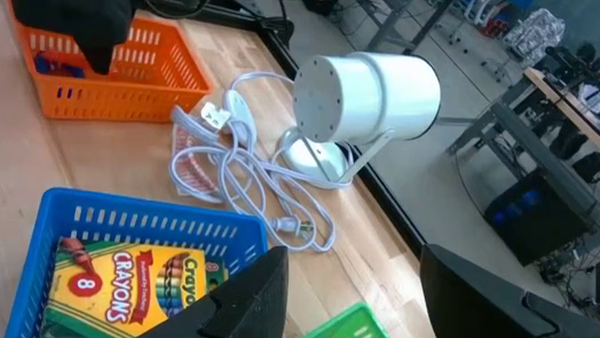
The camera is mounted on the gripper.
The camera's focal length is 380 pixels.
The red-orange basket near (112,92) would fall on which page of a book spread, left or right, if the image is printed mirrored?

Right.

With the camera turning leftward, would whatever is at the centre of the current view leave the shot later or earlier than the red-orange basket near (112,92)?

Earlier.

